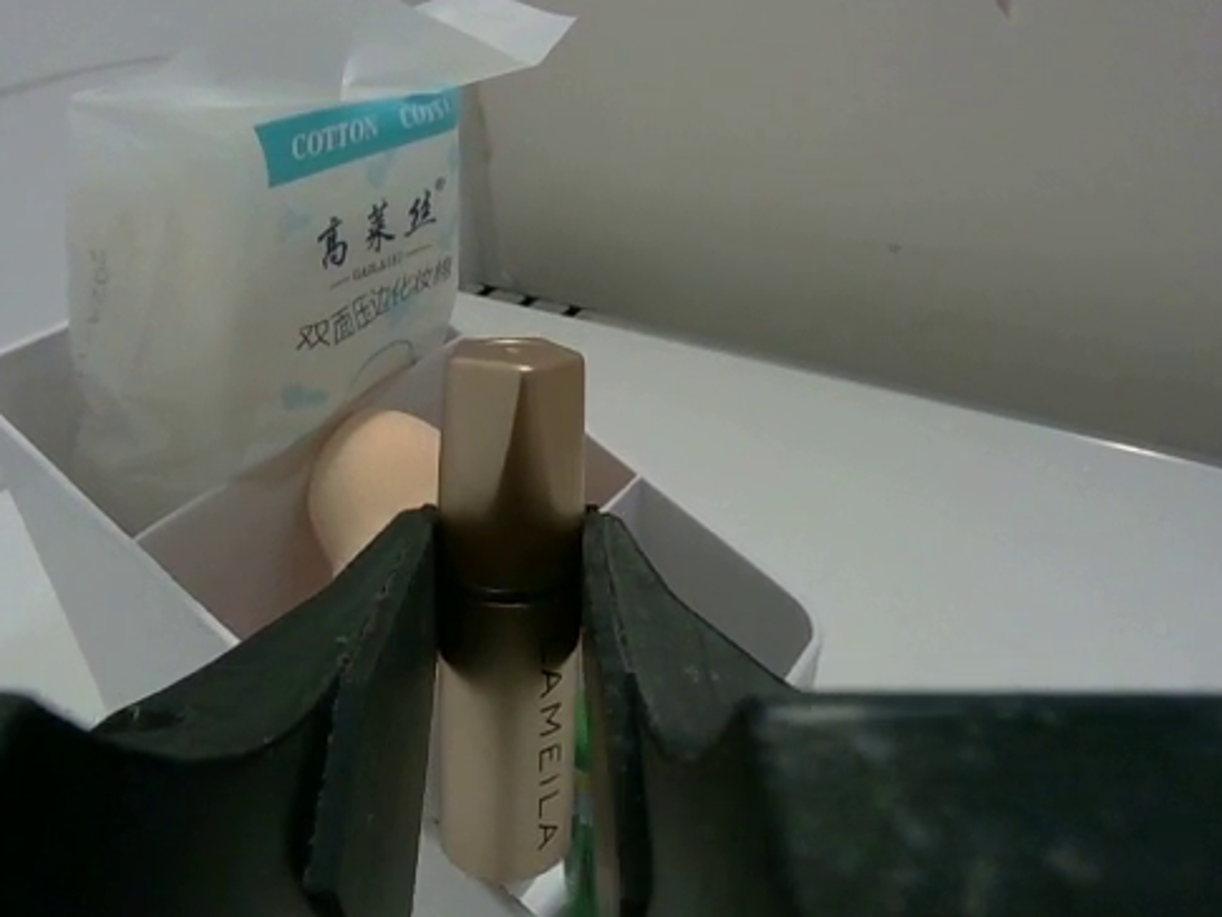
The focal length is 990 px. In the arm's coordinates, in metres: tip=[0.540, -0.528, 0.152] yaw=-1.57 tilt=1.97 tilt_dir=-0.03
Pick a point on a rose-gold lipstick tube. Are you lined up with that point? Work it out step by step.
Rose-gold lipstick tube: pixel (512, 396)
Spot straight below the gripper: below the image
Offset right in the image ~ 0.003 m
Offset up in the image ~ -0.013 m (measured in the arm's xy plane; from this camera angle, the point appears above the landing spot)
Image right, in the arm's axes = (cos(yaw), sin(yaw)) = (cos(-1.57), sin(-1.57)) = (0.001, -1.000)
Image up, in the arm's axes = (-sin(yaw), cos(yaw)) = (1.000, 0.001)
Move = offset right * image right + offset up * image up = 0.003 * (0.001, -1.000) + (-0.013) * (1.000, 0.001) = (-0.013, -0.003) m
Target = tip + move = (0.540, -0.528) + (-0.013, -0.003) = (0.527, -0.531) m
Length of the move = sqrt((-0.013)**2 + (-0.003)**2) = 0.013 m
Lined up (within 0.02 m)? 0.013 < 0.02, so yes
